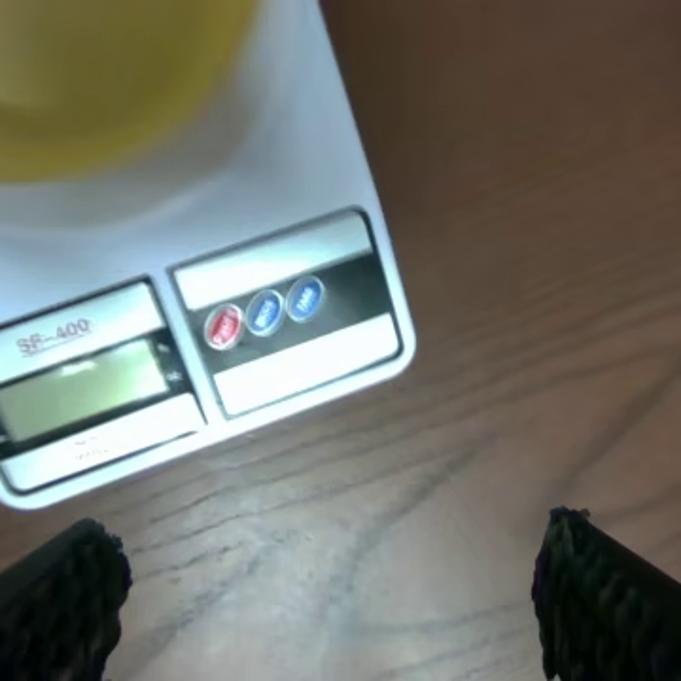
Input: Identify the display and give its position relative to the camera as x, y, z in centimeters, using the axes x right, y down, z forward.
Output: -7.3, 1.3, 19.8
